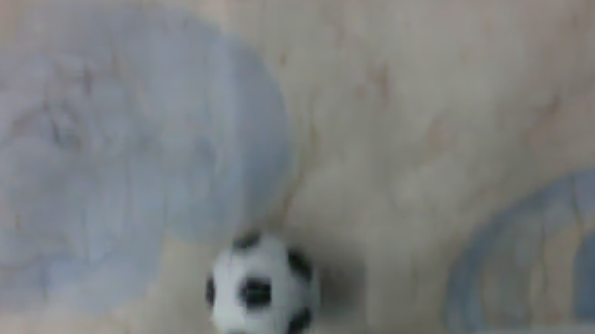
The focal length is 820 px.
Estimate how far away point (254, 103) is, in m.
0.285
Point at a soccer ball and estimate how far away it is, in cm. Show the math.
Position in the image: (263, 280)
Endpoints: (212, 269), (313, 320)
Span in pixels = √((313 - 212)² + (320 - 269)²) = 113 px
Actual span ≈ 3.8 cm
Depth = focal length · actual span / span in pixels = 820 · 3.8 / 113 = 27.6 cm
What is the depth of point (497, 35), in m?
0.277
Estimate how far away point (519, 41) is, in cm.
27.7
